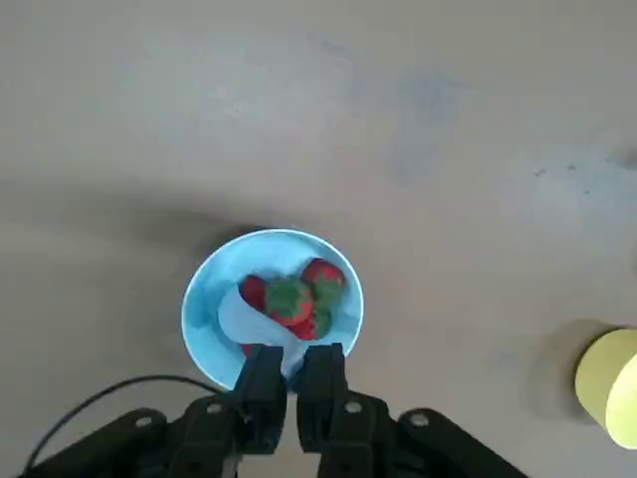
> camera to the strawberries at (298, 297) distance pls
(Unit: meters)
About 0.259 m.
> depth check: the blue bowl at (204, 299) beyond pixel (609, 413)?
No.
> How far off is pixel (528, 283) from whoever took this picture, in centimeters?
About 35.8 cm.
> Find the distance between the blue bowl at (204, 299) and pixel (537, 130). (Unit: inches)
About 11.8 in.
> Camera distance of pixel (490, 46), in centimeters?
About 29.5 cm.
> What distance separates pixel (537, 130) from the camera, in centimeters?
About 32.3 cm.
